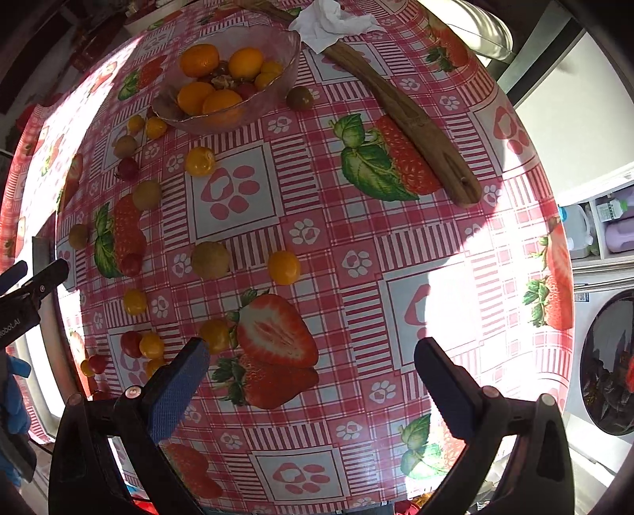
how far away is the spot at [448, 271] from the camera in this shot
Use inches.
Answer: Close to 6.1 in.
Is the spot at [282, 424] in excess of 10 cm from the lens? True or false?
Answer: true
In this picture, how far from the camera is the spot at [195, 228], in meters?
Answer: It's roughly 0.172 m from the lens.
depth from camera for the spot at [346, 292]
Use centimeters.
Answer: Roughly 16.1 cm from the viewpoint.
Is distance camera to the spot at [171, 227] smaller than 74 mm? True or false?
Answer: false
